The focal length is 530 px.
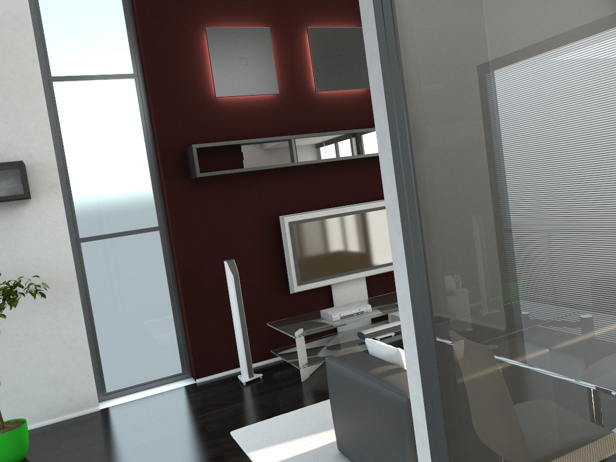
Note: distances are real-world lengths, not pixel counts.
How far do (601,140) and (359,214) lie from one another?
16.8 feet

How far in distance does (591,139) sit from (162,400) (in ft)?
15.9

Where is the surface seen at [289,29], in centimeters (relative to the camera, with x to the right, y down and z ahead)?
(-20, -212, 562)

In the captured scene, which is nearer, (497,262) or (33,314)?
(497,262)

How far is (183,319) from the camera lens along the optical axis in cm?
538

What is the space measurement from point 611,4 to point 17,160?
16.1 feet

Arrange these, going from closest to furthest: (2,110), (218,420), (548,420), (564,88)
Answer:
1. (564,88)
2. (548,420)
3. (218,420)
4. (2,110)

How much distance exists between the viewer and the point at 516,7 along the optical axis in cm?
76

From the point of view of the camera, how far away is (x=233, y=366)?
5411 mm

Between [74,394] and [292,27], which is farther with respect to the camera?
[292,27]

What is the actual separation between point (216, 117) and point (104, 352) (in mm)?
2527

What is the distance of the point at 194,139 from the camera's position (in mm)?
5223

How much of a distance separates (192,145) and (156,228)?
3.15ft

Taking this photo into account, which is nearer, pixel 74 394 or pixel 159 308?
pixel 74 394

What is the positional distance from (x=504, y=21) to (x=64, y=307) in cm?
477

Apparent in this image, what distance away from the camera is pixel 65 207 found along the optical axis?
4.93 metres

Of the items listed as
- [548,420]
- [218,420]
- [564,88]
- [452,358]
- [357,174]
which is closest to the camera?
[564,88]

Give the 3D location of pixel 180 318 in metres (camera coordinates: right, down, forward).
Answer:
(-1.28, 0.88, 5.38)

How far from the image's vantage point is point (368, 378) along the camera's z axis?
9.65ft

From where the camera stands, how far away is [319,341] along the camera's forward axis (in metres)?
5.57

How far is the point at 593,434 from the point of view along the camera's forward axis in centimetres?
76

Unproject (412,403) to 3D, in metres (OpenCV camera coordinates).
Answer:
(0.23, 0.38, 1.17)

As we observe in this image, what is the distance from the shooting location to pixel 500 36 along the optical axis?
797 mm
